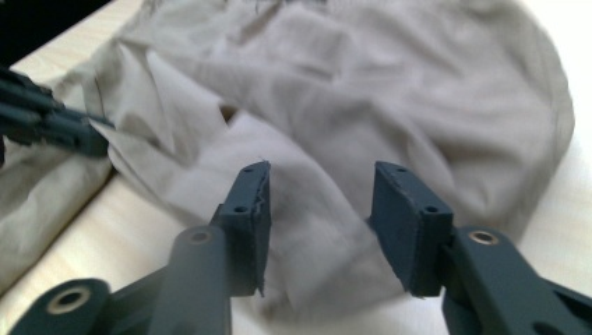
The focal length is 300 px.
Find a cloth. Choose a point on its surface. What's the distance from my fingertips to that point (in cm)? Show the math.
Where the fingertips would meet: pixel (319, 184), depth ≈ 11.2 cm
Cloth: pixel (416, 84), depth ≈ 21.5 cm
Forward = object depth - fingertip depth = 21.5 - 11.2 = 10.3 cm
Right of the fingertips ≈ 7.7 cm
Down from the fingertips ≈ -6.5 cm
Distance = √(forward² + right² + down²) = √(10.3² + 7.7² + (-6.5)²) = 14.4 cm
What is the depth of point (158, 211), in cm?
21.7
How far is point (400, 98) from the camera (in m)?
0.208
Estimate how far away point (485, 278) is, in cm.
5.6
